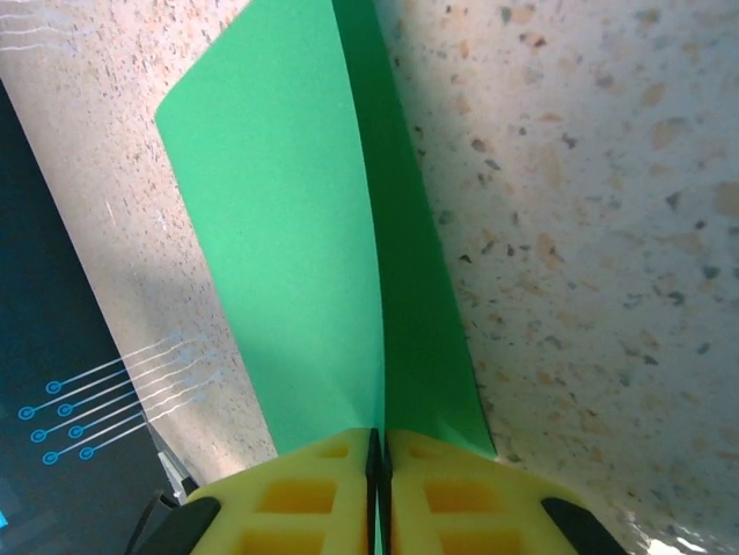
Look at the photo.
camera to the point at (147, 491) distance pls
69.7 centimeters
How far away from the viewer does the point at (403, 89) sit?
7.9 centimeters
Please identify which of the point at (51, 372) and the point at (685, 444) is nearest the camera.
the point at (685, 444)
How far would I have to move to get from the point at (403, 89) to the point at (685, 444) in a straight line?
7.0 centimeters
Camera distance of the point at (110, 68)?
20.2 centimeters
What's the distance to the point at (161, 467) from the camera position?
70.5 centimeters
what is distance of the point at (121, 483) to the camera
67.5 centimeters
